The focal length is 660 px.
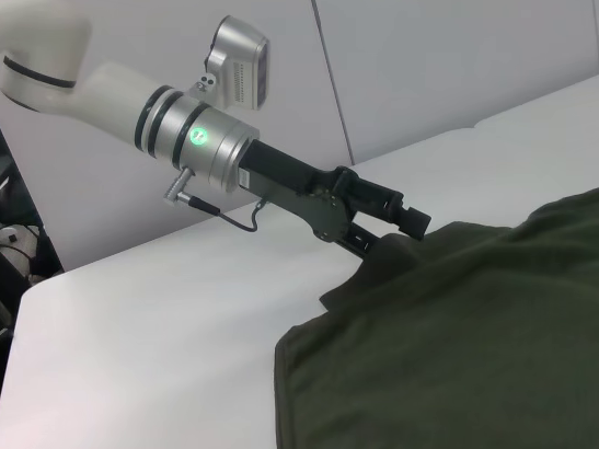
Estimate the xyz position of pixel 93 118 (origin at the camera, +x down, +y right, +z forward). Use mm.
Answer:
(-80, -155, 497)

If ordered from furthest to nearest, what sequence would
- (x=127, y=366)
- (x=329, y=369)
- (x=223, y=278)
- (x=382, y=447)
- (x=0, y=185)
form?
1. (x=0, y=185)
2. (x=223, y=278)
3. (x=127, y=366)
4. (x=329, y=369)
5. (x=382, y=447)

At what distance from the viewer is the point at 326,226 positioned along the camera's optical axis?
512 millimetres

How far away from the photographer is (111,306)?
2.173ft

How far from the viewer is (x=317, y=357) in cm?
47.2

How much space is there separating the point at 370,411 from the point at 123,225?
510mm

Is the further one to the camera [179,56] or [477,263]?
[179,56]

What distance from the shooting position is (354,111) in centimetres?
86.6

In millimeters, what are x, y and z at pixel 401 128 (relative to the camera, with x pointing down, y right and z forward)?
(-130, 138, 896)

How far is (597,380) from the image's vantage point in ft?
1.237

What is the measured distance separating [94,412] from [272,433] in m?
0.154

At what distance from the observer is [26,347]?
62.7cm

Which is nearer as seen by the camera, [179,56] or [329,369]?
[329,369]

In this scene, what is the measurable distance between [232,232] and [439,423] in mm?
425

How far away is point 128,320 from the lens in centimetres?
62.3

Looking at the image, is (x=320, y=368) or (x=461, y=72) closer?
(x=320, y=368)

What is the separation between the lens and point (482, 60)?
35.32 inches

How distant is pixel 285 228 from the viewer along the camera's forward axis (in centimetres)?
72.8

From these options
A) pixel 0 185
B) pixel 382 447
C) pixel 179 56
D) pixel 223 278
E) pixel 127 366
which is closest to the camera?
pixel 382 447

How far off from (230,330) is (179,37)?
1.248 ft

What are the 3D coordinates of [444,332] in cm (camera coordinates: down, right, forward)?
(7.4, 9.9, 45.7)

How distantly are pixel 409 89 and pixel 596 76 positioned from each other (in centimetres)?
27.7

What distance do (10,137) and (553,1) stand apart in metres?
0.715
